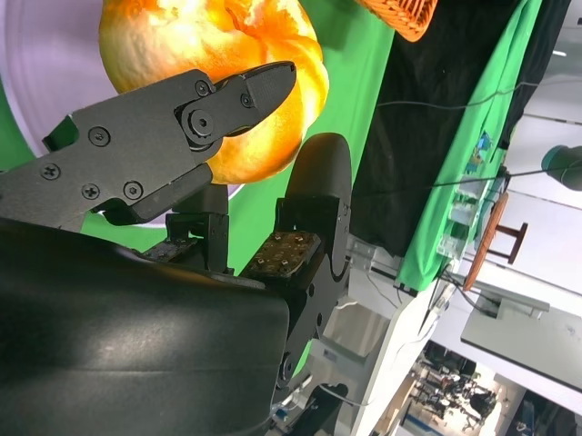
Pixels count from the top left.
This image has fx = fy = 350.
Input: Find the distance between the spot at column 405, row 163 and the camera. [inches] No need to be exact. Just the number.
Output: 33
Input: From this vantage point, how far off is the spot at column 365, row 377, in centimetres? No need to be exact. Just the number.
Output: 104
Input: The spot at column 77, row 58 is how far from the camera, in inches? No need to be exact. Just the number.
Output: 7
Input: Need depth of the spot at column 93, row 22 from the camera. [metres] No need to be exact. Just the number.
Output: 0.18
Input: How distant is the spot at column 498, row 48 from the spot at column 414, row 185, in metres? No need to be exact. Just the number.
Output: 0.33
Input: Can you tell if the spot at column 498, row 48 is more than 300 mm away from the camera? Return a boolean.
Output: true
